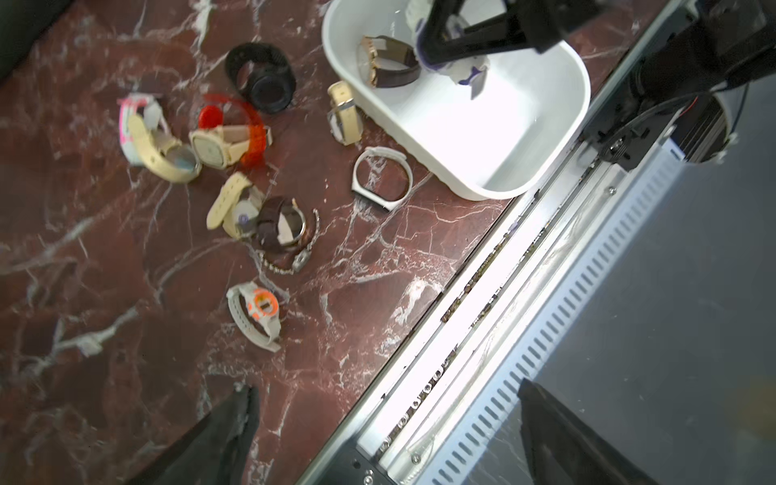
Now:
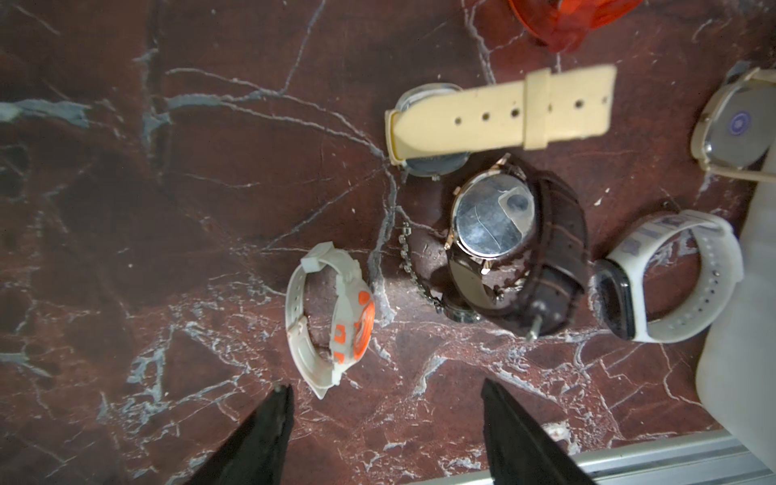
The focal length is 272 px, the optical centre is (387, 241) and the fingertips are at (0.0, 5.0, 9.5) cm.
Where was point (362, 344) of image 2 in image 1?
[273, 310]
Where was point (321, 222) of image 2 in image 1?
[233, 280]
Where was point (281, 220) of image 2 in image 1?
[217, 292]
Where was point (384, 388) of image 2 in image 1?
[312, 332]
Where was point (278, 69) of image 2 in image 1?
[186, 241]
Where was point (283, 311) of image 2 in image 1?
[240, 328]
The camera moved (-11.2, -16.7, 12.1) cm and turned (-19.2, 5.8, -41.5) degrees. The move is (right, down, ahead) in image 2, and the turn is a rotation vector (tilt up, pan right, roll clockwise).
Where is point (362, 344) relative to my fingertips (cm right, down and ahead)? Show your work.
Match in image 1: (273, 310)
Lens distortion: small
Without the rotation = (273, 310) rotated by (19.2, -5.8, 41.5) degrees = (252, 116)
Shift in y = 116 - 344 = -228 px
Pixels from centre = 116 - 241 = -125 px
Depth = (focal length * move down - pixels from centre * move ahead) / shift = (272 * (-16.7) - (-125) * 12.1) / (-228) = (-4542.4 - (-1512.5)) / (-228) = -3029.9 / (-228) = 13.3 cm
Right of the camera ≈ -1.2 cm
Down from the camera ≈ 4.7 cm
Offset = (right, down, depth) - fingertips = (-1.2, 4.7, 13.3) - (0.0, 5.0, 9.5) = (-1.2, -0.3, 3.8) cm
Would the fingertips close on that exact spot? no
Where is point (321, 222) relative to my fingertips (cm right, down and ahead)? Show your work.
Match in image 1: (233, 280)
Lens distortion: small
Without the rotation = (233, 280) rotated by (19.2, -5.8, 41.5) degrees = (231, 54)
Shift in y = 54 - 222 = -168 px
Pixels from centre = 54 - 241 = -187 px
Depth = (focal length * move down - pixels from centre * move ahead) / shift = (272 * (-16.7) - (-187) * 12.1) / (-168) = (-4542.4 - (-2262.7)) / (-168) = -2279.7 / (-168) = 13.6 cm
Right of the camera = (x - centre x) * depth / focal length = (321 - 387) * 13.6 / 272 = -3.3 cm
Down from the camera = (y - centre y) * depth / focal length = (222 - 241) * 13.6 / 272 = -0.9 cm
Offset = (right, down, depth) - fingertips = (-3.3, -0.9, 13.6) - (0.0, 5.0, 9.5) = (-3.3, -5.9, 4.1) cm
Would the fingertips close on that exact spot? no
